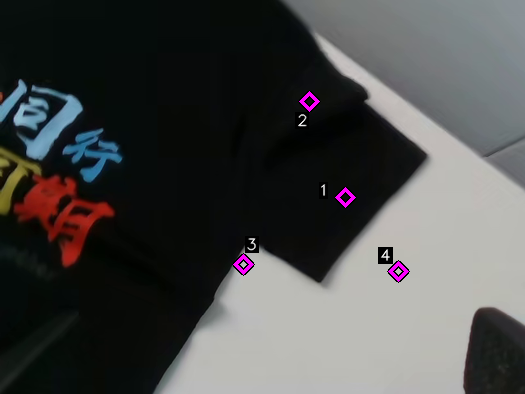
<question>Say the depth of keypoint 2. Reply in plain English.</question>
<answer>484 millimetres, roughly.</answer>
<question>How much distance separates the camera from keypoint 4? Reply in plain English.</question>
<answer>Roughly 481 millimetres.</answer>
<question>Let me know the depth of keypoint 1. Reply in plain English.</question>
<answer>It's 486 millimetres away.</answer>
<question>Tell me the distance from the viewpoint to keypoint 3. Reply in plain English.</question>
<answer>Roughly 444 millimetres from the viewpoint.</answer>
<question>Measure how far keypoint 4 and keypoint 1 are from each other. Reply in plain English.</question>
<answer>It's about 87 millimetres.</answer>
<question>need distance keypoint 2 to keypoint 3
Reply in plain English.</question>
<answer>170 millimetres or so.</answer>
